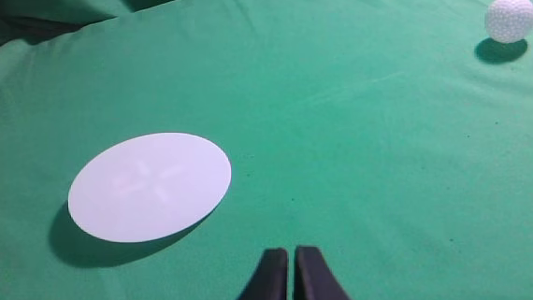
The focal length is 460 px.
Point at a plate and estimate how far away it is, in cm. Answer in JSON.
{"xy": [150, 187], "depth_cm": 34.0}
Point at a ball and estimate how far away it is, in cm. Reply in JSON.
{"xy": [511, 18], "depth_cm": 38.2}
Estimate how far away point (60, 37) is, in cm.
64.1
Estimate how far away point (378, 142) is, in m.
0.341
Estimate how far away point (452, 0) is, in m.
0.494
